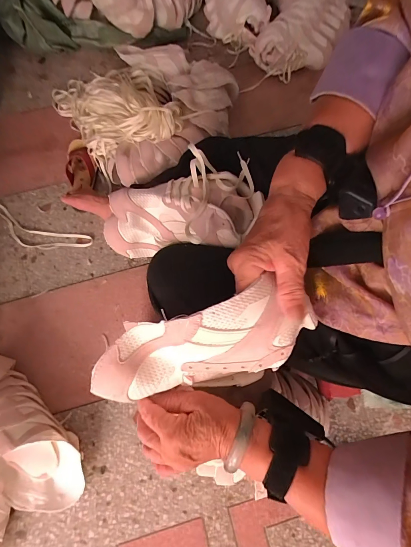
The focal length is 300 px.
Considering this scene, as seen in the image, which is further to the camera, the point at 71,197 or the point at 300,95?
the point at 300,95

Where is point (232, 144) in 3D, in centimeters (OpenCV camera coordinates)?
(5.0, -24.2, 56.1)

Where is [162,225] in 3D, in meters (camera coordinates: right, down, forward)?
(-0.067, -0.074, 0.463)

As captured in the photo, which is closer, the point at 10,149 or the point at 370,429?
the point at 370,429

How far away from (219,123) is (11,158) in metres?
0.633

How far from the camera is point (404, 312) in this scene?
23.4cm

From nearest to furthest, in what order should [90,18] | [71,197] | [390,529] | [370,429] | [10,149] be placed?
[390,529], [370,429], [71,197], [10,149], [90,18]

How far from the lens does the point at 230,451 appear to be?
11.15 inches

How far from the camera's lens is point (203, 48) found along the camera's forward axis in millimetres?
1165

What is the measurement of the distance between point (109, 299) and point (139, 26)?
3.216 ft

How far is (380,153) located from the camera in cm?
23.6

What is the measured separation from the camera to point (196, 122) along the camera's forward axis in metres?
0.786

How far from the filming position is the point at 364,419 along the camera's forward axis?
70.9cm

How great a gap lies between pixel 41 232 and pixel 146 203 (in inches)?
22.13

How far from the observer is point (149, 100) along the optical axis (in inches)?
30.99

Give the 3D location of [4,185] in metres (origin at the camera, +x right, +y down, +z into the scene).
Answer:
(-0.606, -0.265, 0.901)

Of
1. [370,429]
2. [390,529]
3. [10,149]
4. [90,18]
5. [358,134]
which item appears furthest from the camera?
[90,18]

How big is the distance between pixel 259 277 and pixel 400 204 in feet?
0.390

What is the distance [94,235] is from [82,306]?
0.668 feet

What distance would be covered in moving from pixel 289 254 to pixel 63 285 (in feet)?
2.381

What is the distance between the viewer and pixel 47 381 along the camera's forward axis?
747mm

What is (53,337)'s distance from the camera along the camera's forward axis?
781mm

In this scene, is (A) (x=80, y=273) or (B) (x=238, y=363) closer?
(B) (x=238, y=363)
